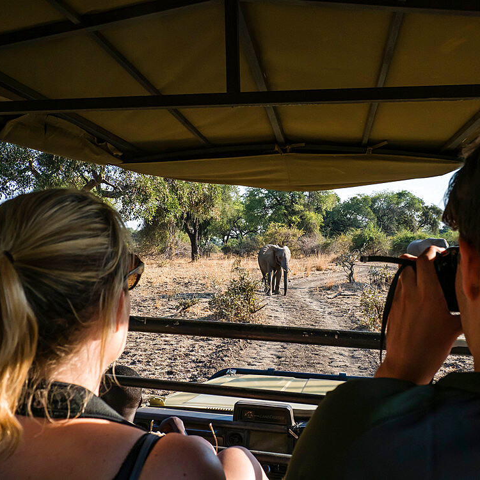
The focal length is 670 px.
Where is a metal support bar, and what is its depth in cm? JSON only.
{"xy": [264, 331], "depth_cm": 152.9}
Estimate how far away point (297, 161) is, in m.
1.987
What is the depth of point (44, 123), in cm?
182.3
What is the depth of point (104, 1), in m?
1.561
